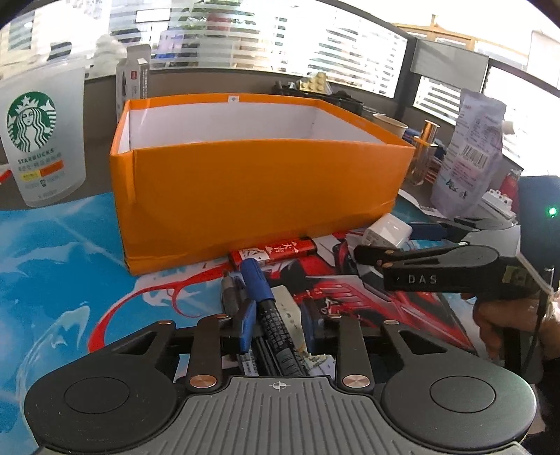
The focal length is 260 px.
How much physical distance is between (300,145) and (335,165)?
4.2 cm

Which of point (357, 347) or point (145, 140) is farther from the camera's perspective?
point (145, 140)

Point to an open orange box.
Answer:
(258,188)

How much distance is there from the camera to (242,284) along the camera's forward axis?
0.607 feet

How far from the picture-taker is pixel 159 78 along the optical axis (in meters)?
0.394

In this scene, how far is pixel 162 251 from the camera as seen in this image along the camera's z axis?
18.2 cm

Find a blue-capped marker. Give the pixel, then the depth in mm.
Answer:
(269,308), 144 mm

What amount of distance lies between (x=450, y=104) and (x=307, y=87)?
38.3cm

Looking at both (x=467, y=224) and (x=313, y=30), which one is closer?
(x=467, y=224)

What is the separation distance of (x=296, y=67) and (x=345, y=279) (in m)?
0.503

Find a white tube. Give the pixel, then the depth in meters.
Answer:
[285,301], 0.163 meters

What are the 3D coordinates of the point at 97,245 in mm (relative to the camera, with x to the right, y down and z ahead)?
(-172, 4, 201)

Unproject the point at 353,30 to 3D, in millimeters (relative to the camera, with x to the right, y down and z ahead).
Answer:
(176, -512, 462)

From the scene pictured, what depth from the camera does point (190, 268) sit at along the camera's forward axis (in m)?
0.204

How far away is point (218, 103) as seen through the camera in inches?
11.96

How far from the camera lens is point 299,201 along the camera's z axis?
0.697 ft

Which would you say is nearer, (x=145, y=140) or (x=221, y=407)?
(x=221, y=407)

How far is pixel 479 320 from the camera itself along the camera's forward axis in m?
0.154

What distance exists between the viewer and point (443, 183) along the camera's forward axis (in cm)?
36.5

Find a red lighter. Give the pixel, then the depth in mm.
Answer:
(274, 250), 223 mm

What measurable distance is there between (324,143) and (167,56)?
425 millimetres
